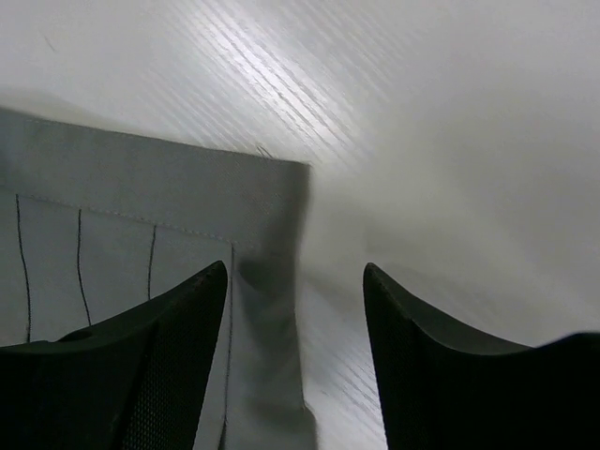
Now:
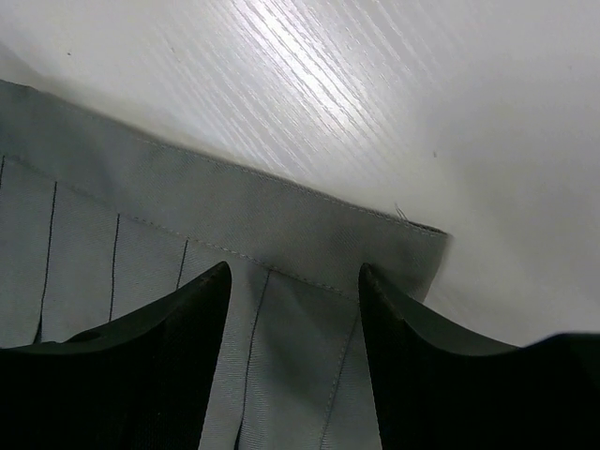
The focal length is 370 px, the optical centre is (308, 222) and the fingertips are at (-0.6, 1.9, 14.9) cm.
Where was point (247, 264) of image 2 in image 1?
[135, 224]
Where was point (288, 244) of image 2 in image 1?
[169, 199]
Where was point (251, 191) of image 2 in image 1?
[132, 154]
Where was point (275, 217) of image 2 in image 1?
[156, 175]
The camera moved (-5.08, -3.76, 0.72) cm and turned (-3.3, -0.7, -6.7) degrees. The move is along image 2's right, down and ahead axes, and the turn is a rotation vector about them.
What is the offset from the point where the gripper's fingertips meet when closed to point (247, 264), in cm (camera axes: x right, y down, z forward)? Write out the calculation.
Same point in image 1: (135, 224)
Lens distortion: small
With the camera's turn undone = (135, 224) rotated by (3.3, 0.7, 6.7) degrees = (142, 183)
Parallax in x = 142 - 247 = -105 px
Pixels from centre = 142 - 308 = -166 px
Depth = (focal length × move right - pixels from centre × move ahead) / parallax = (370 × (-5.08) - (-166) × 0.72) / (-105) = (-1879.6 - (-119.52)) / (-105) = -1760.08 / (-105) = 16.8 cm
Right of the camera = (x - centre x) × depth / focal length = (247 - 308) × 16.8 / 370 = -2.8 cm
Down from the camera = (y - centre y) × depth / focal length = (264 - 222) × 16.8 / 370 = 1.9 cm
From the fingertips = (right, down, depth) - fingertips = (-2.8, 1.9, 16.8) - (-0.6, 1.9, 14.9) = (-2.2, 0.0, 1.9) cm
Between the fingers? maybe
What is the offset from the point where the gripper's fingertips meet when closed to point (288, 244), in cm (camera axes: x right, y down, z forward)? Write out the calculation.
Same point in image 1: (169, 199)
Lens distortion: small
With the camera's turn undone = (169, 199) rotated by (3.3, 0.7, 6.7) degrees = (178, 162)
Parallax in x = 178 - 288 = -110 px
Pixels from centre = 178 - 308 = -130 px
Depth = (focal length × move right - pixels from centre × move ahead) / parallax = (370 × (-5.08) - (-130) × 0.72) / (-110) = (-1879.6 - (-93.6)) / (-110) = -1786 / (-110) = 16.2 cm
Right of the camera = (x - centre x) × depth / focal length = (288 - 308) × 16.2 / 370 = -0.9 cm
Down from the camera = (y - centre y) × depth / focal length = (244 - 222) × 16.2 / 370 = 1.0 cm
From the fingertips = (right, down, depth) - fingertips = (-0.9, 1.0, 16.2) - (-0.6, 1.9, 14.9) = (-0.3, -0.9, 1.3) cm
Between the fingers? no
